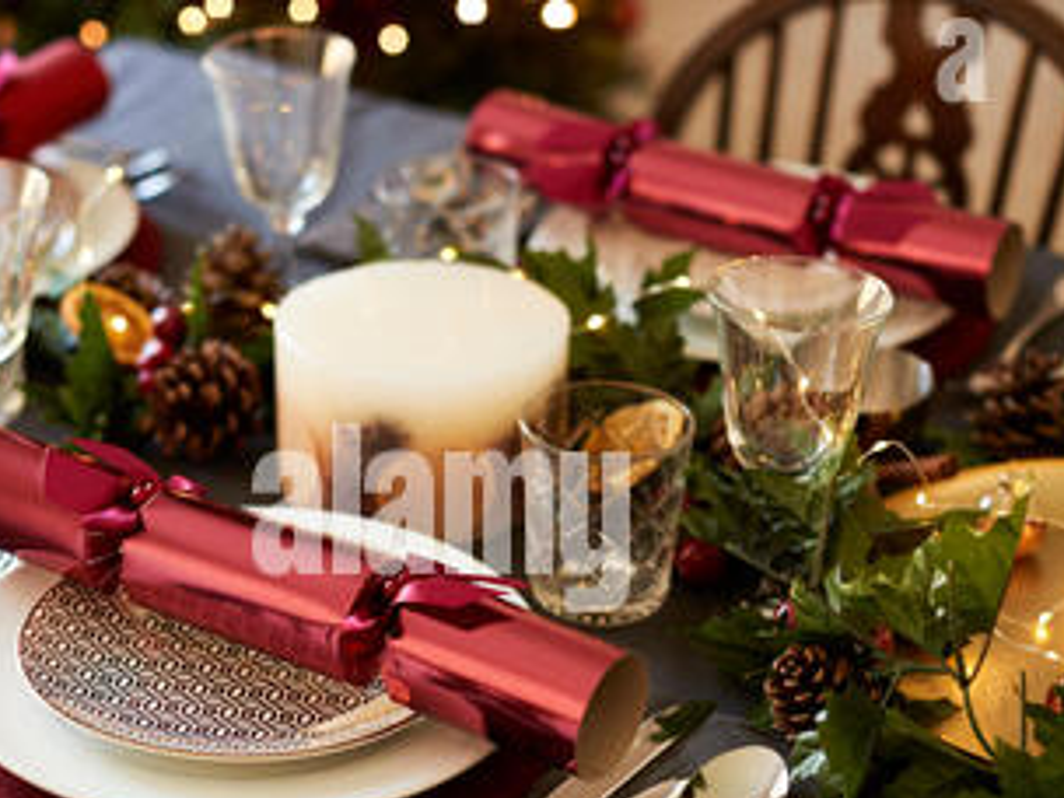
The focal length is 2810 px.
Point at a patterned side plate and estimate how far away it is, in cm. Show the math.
Pixel: (187, 687)
Edge pixels: (22, 642), (414, 719)
Span in the image = sqrt((414 - 22)^2 + (719 - 642)^2) = 399 px
Real span: about 18.6 cm
Depth = focal length * real span / span in the image = 2810 * 18.6 / 399 = 131.0 cm
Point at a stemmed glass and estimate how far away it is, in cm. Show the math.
Pixel: (796, 362)
Edge pixels: (792, 257), (813, 572)
Span in the image = sqrt((813 - 792)^2 + (572 - 257)^2) = 316 px
Real span: about 15.1 cm
Depth = focal length * real span / span in the image = 2810 * 15.1 / 316 = 134.3 cm
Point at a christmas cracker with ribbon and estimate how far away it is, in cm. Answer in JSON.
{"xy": [302, 600], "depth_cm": 129.6}
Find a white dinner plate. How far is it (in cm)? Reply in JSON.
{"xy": [183, 778], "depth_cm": 125.9}
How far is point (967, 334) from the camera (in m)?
1.652
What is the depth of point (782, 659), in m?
1.296
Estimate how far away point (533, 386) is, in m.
1.437
